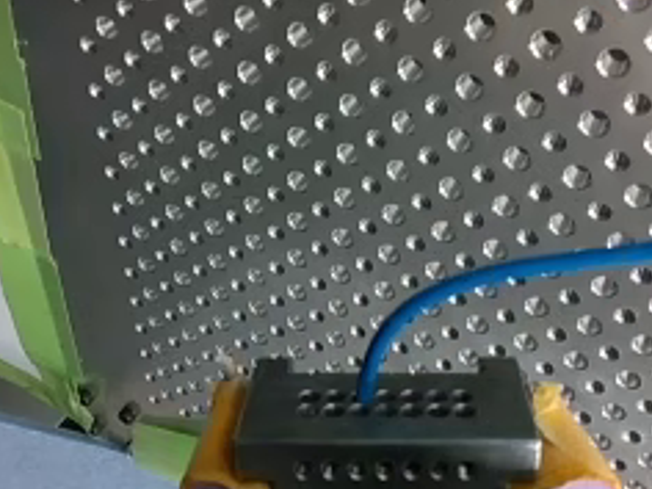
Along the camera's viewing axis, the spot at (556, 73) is 24.7 centimetres out.
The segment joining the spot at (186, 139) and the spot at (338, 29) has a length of 9.1 centimetres.
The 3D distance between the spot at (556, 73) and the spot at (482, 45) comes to 2.4 centimetres.
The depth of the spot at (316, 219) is 33.0 centimetres.
